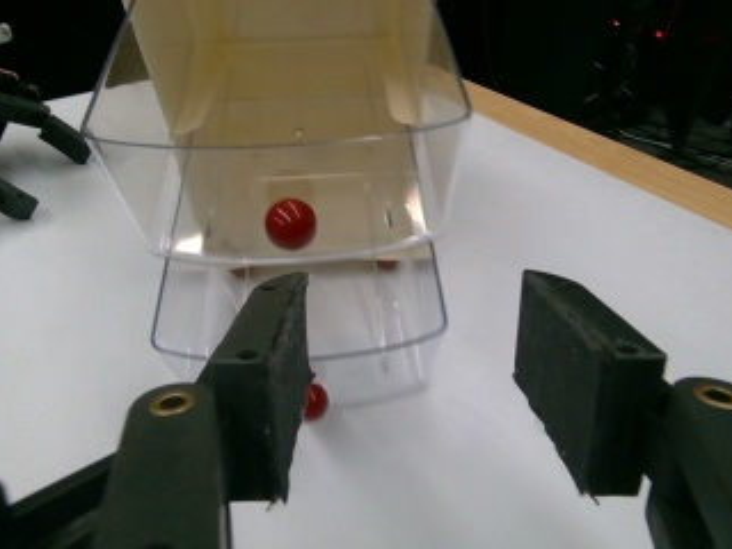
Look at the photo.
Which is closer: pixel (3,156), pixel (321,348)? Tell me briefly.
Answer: It looks like pixel (321,348) is nearer.
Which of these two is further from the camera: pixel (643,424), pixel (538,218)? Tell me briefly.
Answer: Pixel (538,218) sits farther back.
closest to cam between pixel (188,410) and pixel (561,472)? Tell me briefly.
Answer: That's pixel (188,410).
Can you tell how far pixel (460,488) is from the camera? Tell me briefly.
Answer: That's 21.6 cm.
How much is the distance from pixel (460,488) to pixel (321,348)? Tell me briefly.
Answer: It comes to 10.3 cm.
